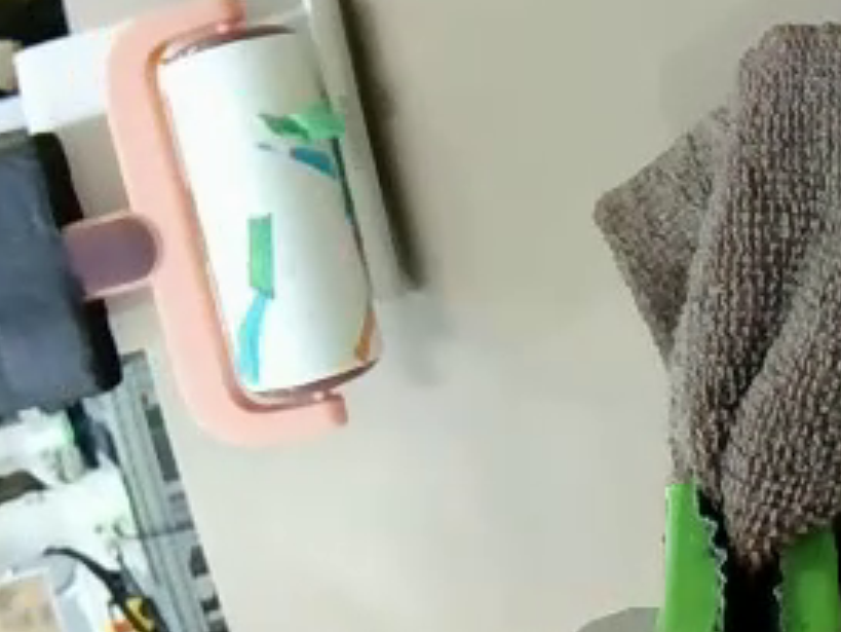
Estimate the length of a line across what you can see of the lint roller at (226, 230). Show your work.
True span ≈ 13.0 cm
Endpoints: (178, 8), (272, 438)
Span in the image = √((272 - 178)² + (438 - 8)²) = 440 px
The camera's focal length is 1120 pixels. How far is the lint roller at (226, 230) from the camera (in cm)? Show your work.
Depth = focal length · true span / span in the image = 1120 · 13.0 / 440 = 33.1 cm
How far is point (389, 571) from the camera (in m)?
0.429
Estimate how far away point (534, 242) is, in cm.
27.7
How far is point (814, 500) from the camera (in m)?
0.121
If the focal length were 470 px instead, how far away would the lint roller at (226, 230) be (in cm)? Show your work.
Depth = focal length · true span / span in the image = 470 · 13.0 / 440 = 13.9 cm
